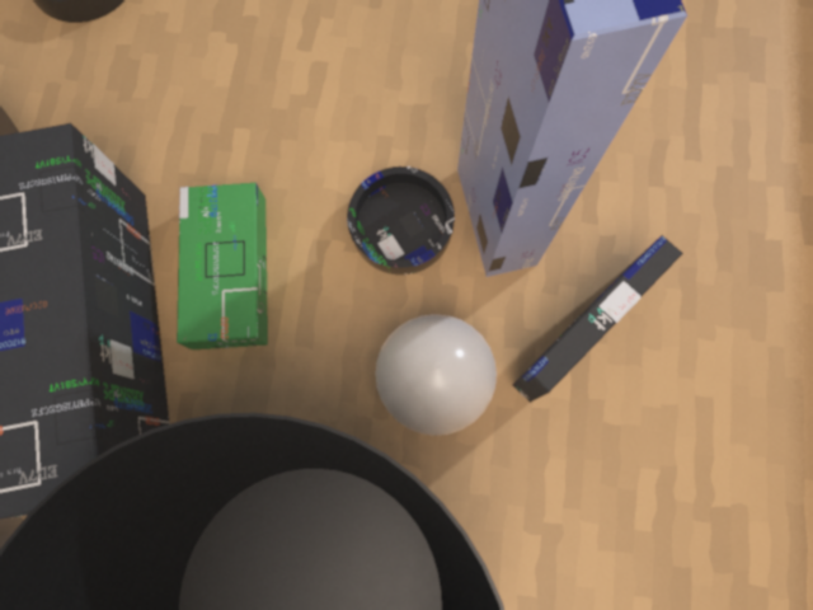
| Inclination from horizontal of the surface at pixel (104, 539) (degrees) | 83 deg |
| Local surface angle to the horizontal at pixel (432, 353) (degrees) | 11 deg |
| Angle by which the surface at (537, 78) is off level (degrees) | 90 deg |
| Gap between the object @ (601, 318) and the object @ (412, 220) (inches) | 3 inches |
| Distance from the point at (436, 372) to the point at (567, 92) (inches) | 5 inches |
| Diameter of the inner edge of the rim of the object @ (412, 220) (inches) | 2 inches |
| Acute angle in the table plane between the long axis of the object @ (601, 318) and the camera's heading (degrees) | 50 deg |
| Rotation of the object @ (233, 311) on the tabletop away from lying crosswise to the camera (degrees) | 86 deg |
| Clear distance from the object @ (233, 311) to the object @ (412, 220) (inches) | 2 inches |
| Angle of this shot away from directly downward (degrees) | 14 deg |
